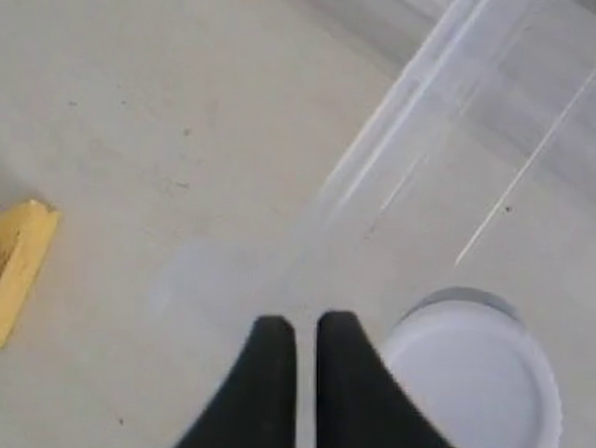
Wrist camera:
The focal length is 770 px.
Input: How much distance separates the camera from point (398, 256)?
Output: 0.369 m
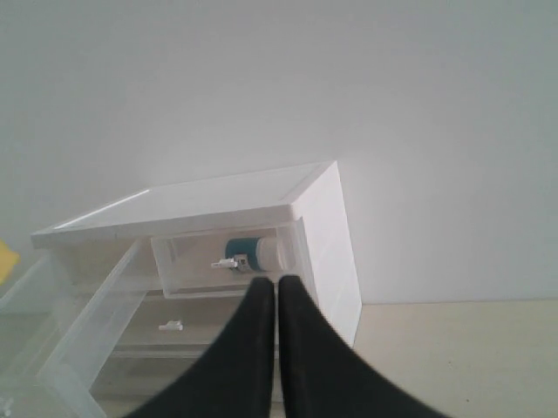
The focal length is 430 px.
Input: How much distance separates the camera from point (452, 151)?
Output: 0.592 m
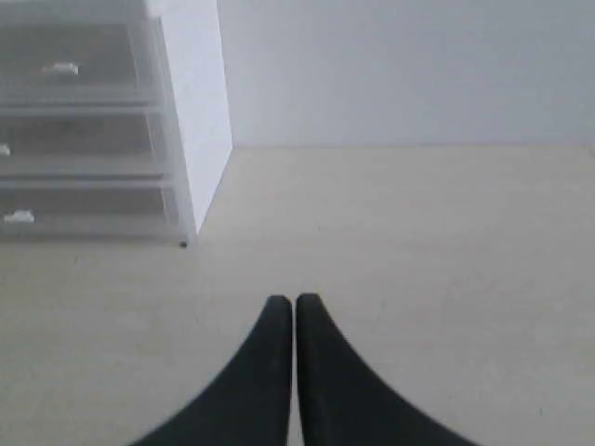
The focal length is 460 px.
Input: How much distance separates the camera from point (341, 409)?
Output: 0.068 m
